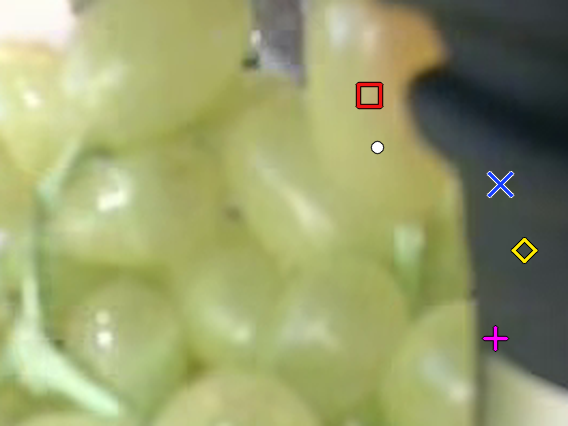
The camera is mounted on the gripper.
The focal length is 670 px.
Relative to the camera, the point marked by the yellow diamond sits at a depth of 5.4 cm.
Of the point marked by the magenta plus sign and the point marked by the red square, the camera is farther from the point marked by the red square.
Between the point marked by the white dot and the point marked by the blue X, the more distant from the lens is the point marked by the white dot.
